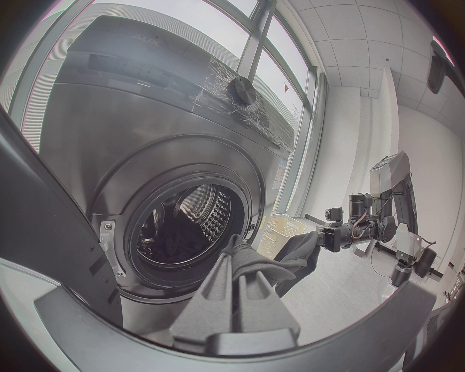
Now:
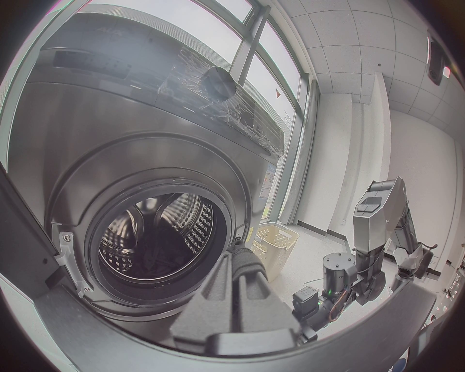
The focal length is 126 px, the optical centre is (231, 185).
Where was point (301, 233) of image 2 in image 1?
[308, 225]
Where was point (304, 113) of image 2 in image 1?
[312, 107]
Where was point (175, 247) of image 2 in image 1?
[194, 234]
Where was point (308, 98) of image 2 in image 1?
[316, 91]
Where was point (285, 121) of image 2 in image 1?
[293, 113]
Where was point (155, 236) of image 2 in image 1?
[175, 225]
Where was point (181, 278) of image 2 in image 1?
[200, 263]
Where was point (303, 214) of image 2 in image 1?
[310, 208]
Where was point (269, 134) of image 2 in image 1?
[282, 132]
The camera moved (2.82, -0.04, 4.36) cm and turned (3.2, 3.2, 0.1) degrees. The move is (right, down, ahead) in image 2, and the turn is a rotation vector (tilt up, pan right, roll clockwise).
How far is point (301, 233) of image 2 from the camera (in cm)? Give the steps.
Same point in image 1: (308, 225)
Lens distortion: too large to triangulate
Depth by eye ≈ 179.9 cm
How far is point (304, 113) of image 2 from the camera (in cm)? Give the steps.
Same point in image 1: (312, 107)
Lens distortion: too large to triangulate
Depth by eye ≈ 188.7 cm
